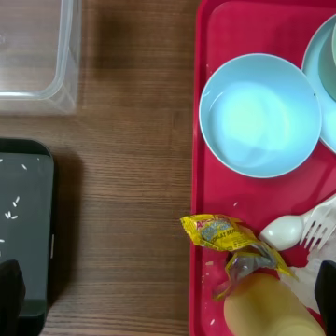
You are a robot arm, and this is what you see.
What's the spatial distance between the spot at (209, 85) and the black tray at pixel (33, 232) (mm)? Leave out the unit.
229
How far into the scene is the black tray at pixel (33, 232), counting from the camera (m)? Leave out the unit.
0.309
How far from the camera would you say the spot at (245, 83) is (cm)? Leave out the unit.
32.4
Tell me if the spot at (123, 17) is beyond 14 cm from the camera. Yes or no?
yes
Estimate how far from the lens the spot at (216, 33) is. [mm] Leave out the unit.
336
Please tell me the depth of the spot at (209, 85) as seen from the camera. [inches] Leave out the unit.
11.4
